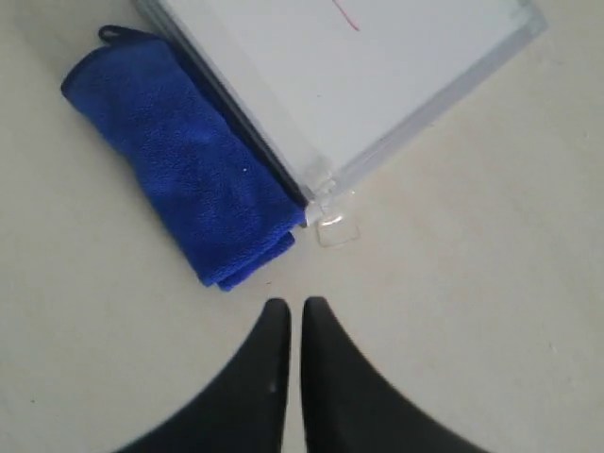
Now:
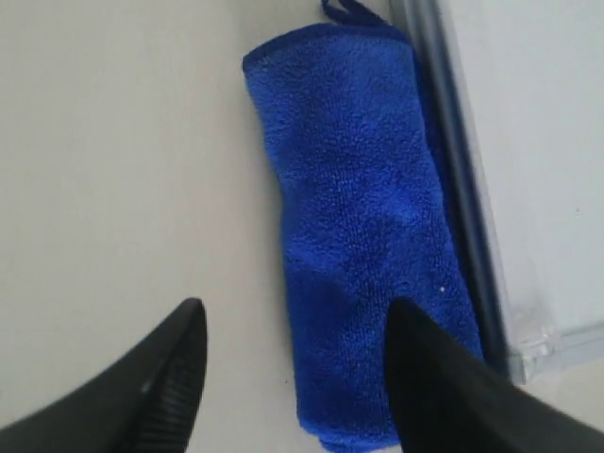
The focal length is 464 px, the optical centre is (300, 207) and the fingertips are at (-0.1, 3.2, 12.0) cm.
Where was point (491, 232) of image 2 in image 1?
[258, 127]
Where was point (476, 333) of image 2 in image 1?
[277, 185]
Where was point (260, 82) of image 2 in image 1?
[77, 96]
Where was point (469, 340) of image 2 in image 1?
[273, 190]
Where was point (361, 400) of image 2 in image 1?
[225, 245]
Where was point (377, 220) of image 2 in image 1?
[185, 146]
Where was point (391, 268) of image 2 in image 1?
[205, 168]
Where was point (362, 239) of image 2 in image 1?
[180, 159]
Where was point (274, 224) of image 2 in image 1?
[127, 178]
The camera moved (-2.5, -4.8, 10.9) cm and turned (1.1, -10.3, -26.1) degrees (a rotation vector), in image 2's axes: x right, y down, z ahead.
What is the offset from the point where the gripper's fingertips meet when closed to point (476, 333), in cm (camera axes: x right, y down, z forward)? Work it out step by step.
Same point in image 1: (277, 185)
Lens distortion: small
Corrected for the turn = (277, 185) rotated by (-1.1, 10.3, 26.1) degrees = (368, 204)
Disparity in y = 204 - 333 = -129 px
Pixels from centre = 204 - 207 = -3 px
Depth = (focal length · move down - pixels from centre · move ahead) / disparity = (464 · (-4.8) - (-3) · 10.9) / (-129) = (-2227.2 - (-32.7)) / (-129) = -2194.5 / (-129) = 17.0 cm
Right of the camera = (x - centre x) · depth / focal length = (476 - 300) · 17.0 / 464 = 6.4 cm
Down from the camera = (y - centre y) · depth / focal length = (333 - 207) · 17.0 / 464 = 4.6 cm
From the fingertips = (right, down, depth) - fingertips = (6.4, 4.6, 17.0) - (-0.1, 3.2, 12.0) = (6.5, 1.4, 5.0) cm
Would the fingertips close on that exact spot? no
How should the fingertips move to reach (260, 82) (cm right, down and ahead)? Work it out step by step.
Same point in image 1: (77, 96)
Lens distortion: small, but the point shifts too little to triangulate reliably
Depth ≈ 16.5 cm
Right of the camera = (x - centre x) · depth / focal length = (260 - 300) · 16.5 / 464 = -1.4 cm
Down from the camera = (y - centre y) · depth / focal length = (82 - 207) · 16.5 / 464 = -4.4 cm
From the fingertips = (right, down, depth) - fingertips = (-1.4, -4.4, 16.5) - (-0.1, 3.2, 12.0) = (-1.3, -7.6, 4.5) cm
Would the fingertips close on that exact spot? no
